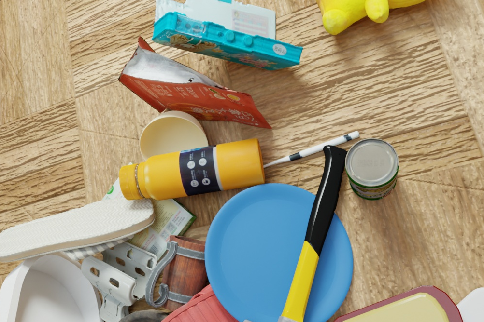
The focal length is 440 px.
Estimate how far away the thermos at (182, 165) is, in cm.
73.1
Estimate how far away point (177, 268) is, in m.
0.672
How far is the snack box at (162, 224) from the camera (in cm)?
80.7
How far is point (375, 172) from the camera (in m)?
0.594
